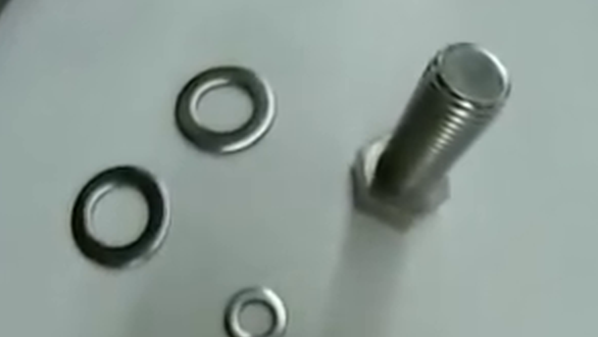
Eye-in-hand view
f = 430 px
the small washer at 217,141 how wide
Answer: 3.5 cm.
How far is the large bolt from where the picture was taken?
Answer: 11.8 cm.
